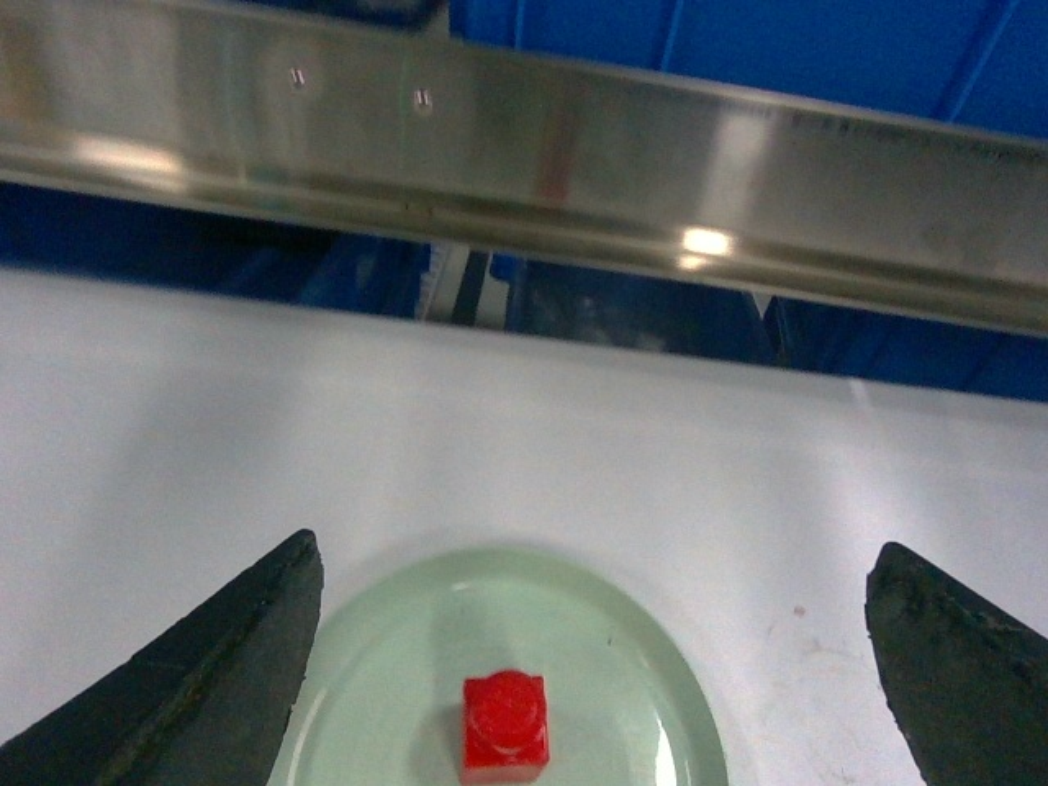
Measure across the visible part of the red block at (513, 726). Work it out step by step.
Real size ≈ 3.0 cm
Edges: (464, 726), (547, 726)
Size in the image = 547 - 464 = 83 px
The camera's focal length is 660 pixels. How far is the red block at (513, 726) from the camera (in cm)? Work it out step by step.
Depth = focal length * real size / size in the image = 660 * 3.0 / 83 = 23.9 cm
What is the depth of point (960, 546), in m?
0.373
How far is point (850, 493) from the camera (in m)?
0.385
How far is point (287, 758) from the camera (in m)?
0.256
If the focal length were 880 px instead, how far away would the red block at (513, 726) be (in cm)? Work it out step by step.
Depth = focal length * real size / size in the image = 880 * 3.0 / 83 = 31.8 cm
